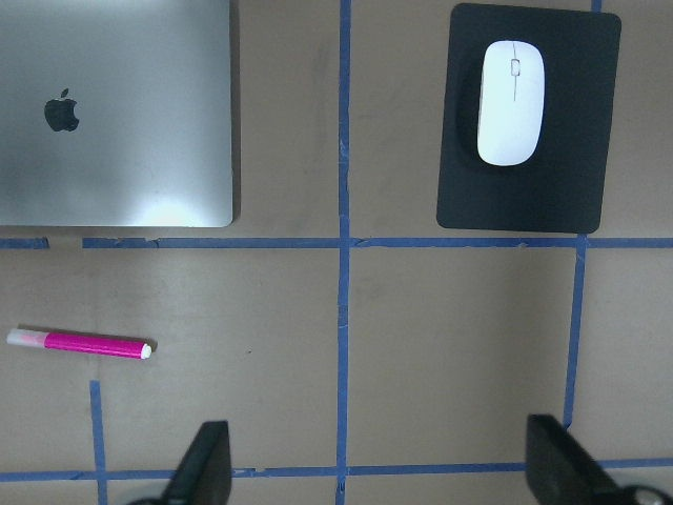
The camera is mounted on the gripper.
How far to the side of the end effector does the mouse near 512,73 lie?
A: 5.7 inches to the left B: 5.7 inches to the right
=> B: 5.7 inches to the right
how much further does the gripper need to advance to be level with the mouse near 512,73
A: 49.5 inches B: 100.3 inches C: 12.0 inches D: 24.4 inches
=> C: 12.0 inches
